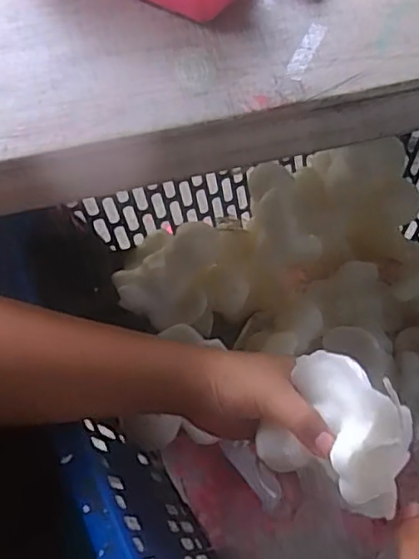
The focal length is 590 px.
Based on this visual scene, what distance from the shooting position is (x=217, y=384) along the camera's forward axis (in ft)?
1.273

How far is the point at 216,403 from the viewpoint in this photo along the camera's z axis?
15.48 inches

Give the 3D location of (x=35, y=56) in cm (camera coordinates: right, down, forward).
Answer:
(-11.2, -14.6, 39.8)

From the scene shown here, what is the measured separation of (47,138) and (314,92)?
0.544 feet

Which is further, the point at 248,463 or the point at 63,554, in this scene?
the point at 248,463

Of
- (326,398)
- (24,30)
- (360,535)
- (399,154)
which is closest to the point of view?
(326,398)

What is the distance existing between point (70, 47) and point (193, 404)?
24.8cm

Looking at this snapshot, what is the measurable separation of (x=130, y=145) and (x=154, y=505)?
27.4cm

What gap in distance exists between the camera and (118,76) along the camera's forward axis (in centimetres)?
38.3

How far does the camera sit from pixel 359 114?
14.70 inches

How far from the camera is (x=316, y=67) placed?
0.375m

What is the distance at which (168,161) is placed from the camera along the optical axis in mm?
379

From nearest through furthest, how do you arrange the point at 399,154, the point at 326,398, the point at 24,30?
the point at 326,398 < the point at 24,30 < the point at 399,154

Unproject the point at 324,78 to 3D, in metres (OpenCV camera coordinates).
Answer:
(0.075, -0.130, 0.370)

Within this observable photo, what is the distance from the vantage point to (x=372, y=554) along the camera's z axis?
505 millimetres

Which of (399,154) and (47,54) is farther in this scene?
(399,154)

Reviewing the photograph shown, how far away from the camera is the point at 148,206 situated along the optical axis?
1.910ft

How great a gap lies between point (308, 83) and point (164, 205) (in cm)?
25.1

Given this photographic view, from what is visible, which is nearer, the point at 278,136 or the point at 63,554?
the point at 278,136

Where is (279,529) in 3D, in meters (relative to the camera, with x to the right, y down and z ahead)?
(0.064, 0.219, 0.529)

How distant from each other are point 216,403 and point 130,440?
0.130 m

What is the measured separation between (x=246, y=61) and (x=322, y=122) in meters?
0.065

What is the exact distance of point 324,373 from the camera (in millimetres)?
372
